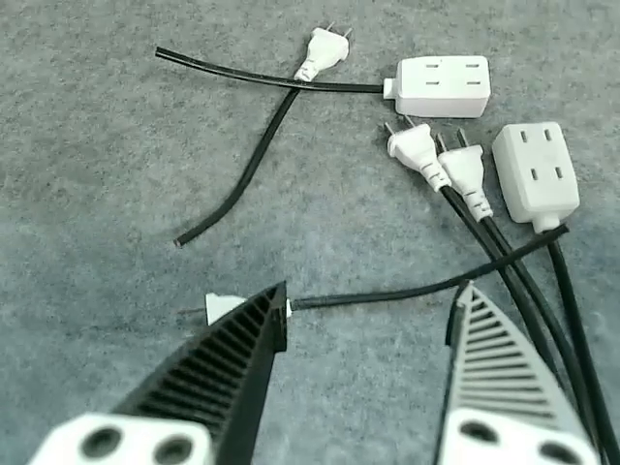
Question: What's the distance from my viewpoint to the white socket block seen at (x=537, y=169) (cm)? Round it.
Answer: About 22 cm from the camera.

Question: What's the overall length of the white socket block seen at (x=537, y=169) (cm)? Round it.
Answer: About 6 cm, I think.

